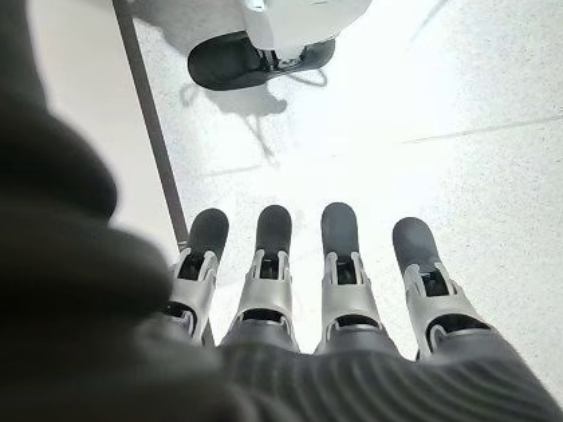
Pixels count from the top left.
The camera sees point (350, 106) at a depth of 51.0 cm.
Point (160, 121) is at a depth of 52.9 cm.
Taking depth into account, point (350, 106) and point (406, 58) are 8.5 cm apart.
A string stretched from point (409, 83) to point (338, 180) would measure 14.5 cm.
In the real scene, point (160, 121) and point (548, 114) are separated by 48.4 cm, point to point.
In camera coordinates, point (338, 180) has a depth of 53.4 cm.
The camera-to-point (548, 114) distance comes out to 49.3 cm.
